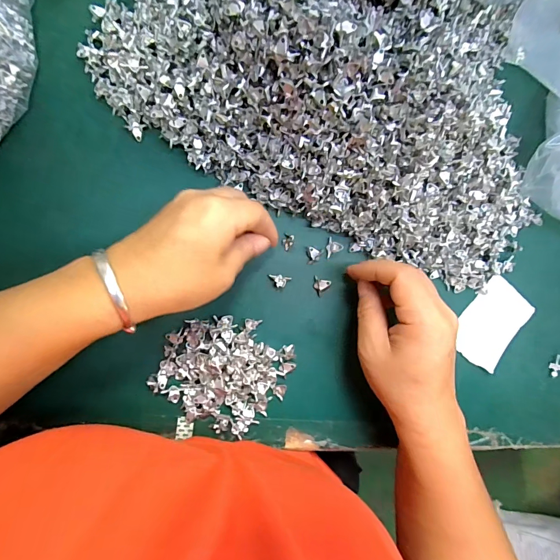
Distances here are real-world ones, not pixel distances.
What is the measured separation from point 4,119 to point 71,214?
0.249 feet

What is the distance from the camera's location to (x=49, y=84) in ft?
0.869

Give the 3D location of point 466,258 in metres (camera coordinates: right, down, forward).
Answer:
(0.162, -0.018, 0.308)

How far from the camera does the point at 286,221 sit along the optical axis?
0.296 metres

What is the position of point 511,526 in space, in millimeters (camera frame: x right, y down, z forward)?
(631, 671, 967)

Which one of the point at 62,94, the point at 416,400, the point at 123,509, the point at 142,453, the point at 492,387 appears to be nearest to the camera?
the point at 123,509

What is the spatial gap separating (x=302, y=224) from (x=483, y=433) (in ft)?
0.813

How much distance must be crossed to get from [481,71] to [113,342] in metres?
0.356

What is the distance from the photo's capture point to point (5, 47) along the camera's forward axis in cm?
24.7

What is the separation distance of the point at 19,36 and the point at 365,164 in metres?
0.265

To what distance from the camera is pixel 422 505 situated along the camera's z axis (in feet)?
0.823

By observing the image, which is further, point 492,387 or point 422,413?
point 492,387

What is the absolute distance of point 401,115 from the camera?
24.3 cm

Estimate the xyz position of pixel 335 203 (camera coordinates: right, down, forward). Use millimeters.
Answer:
(43, -59, 276)

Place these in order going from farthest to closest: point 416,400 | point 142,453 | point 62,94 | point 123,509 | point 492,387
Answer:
point 492,387 > point 62,94 > point 416,400 > point 142,453 > point 123,509

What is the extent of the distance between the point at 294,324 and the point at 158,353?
11.0 cm

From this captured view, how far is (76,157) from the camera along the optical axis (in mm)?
269

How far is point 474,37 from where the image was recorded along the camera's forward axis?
0.943ft

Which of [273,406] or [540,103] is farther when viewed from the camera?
[540,103]

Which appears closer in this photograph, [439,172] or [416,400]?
[416,400]

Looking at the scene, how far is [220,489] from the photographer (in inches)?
7.29

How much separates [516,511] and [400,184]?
3.918 ft

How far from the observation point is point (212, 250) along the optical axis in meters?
0.211
